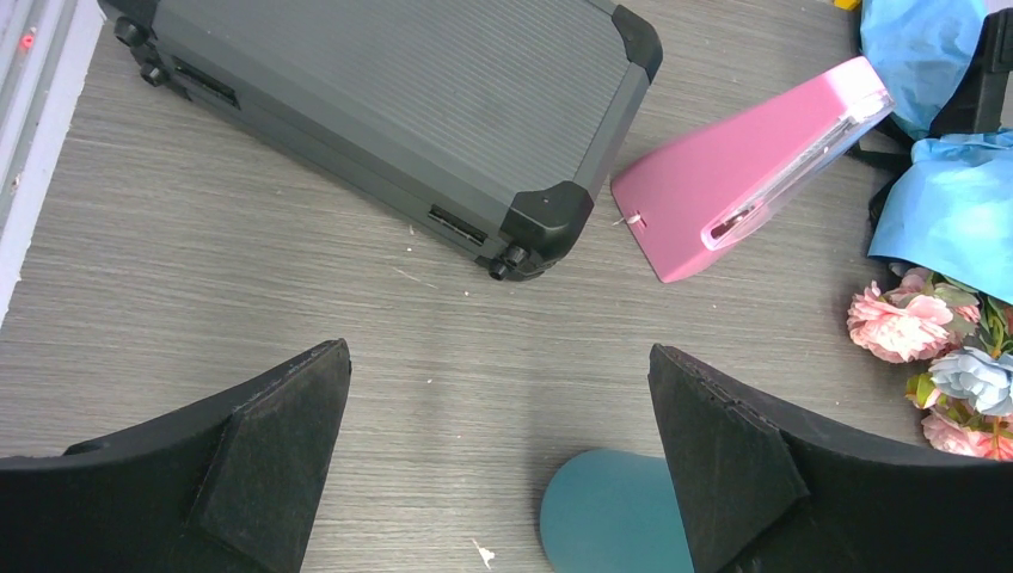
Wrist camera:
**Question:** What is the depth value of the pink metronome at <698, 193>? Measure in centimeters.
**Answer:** 38.4cm

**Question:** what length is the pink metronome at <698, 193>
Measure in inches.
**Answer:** 7.9in

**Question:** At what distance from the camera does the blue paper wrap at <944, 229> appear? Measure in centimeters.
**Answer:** 47.9cm

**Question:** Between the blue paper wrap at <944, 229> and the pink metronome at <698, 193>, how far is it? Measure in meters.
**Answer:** 0.284m

